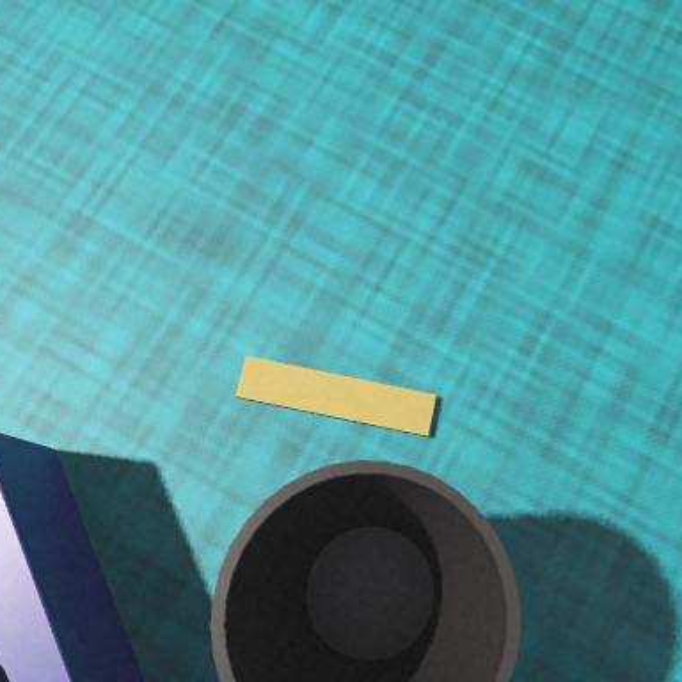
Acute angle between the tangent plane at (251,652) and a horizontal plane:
83 deg
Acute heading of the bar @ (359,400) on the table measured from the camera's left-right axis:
13 deg
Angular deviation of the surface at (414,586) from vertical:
90 deg
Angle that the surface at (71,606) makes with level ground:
90 deg
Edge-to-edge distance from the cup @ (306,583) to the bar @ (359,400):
0.03 m
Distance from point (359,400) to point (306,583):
0.07 m
